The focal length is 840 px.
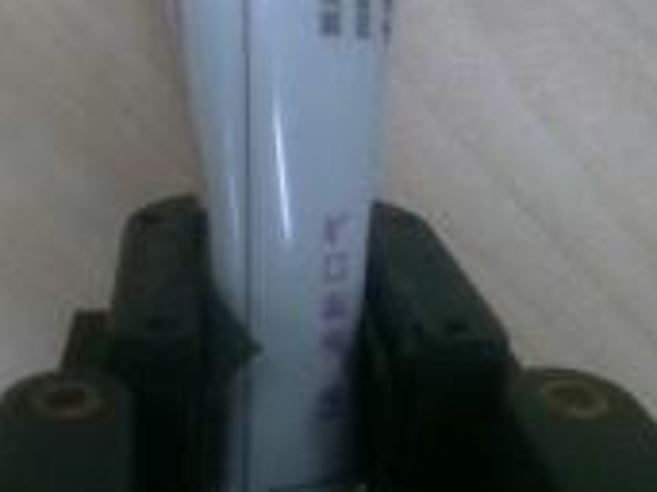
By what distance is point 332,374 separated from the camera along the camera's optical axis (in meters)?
0.084

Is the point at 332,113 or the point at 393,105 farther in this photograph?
the point at 393,105

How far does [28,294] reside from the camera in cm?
11.2

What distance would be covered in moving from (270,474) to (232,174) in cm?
3.0

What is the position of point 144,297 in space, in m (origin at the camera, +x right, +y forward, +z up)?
(-0.018, 0.078, -0.005)

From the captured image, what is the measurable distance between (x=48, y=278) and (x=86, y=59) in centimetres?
3.1

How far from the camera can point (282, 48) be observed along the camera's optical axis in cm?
7.5

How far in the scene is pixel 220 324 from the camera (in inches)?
3.26

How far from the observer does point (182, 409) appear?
0.244ft

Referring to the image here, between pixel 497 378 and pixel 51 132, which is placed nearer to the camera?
pixel 497 378

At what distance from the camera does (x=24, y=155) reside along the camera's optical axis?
0.354 ft

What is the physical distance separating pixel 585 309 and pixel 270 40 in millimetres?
69

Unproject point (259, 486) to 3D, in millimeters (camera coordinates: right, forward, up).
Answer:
(-7, 85, -24)

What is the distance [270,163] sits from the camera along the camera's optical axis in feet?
0.256

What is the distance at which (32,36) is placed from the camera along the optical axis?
0.105 metres

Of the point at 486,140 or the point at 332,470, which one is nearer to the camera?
the point at 332,470

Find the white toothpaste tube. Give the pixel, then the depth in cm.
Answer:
[282, 17], 7.4 cm

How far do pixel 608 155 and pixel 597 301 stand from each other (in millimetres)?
20
